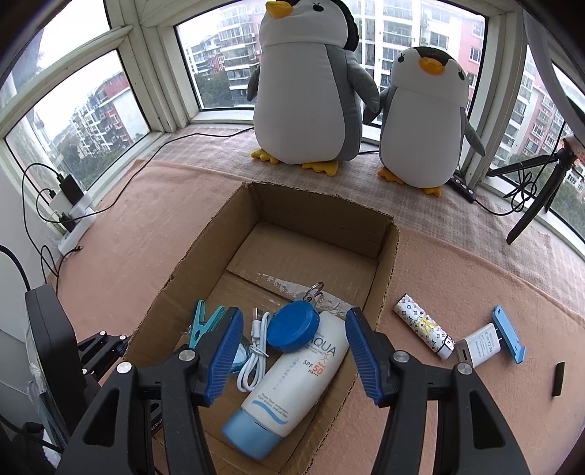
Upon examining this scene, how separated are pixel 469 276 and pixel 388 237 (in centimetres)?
13.4

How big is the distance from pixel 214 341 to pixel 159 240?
0.268 meters

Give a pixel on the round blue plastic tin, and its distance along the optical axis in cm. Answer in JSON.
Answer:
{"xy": [291, 326], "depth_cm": 18.2}

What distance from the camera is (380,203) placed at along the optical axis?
289 millimetres

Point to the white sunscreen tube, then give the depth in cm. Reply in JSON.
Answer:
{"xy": [293, 380], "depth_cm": 15.5}

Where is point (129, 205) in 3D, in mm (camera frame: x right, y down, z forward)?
(-322, -95, 351)

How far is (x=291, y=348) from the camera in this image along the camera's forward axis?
0.171m

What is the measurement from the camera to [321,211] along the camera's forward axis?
0.226 m

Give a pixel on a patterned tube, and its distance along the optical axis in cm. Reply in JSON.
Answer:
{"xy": [422, 326], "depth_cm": 18.7}

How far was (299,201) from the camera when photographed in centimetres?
23.1

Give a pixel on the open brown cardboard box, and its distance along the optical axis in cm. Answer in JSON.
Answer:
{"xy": [387, 278], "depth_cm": 16.7}

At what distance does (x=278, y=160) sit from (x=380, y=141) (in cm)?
16.8

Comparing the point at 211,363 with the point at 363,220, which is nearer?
the point at 211,363

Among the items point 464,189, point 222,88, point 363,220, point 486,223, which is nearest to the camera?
point 363,220

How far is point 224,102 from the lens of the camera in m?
0.468

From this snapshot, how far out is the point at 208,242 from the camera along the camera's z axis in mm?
213

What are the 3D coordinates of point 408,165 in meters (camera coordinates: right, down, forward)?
(0.160, -0.123, 0.268)

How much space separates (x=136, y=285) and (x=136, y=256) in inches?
2.07

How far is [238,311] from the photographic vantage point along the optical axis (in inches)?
4.41

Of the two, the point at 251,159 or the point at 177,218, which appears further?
the point at 251,159

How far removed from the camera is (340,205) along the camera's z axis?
210 millimetres
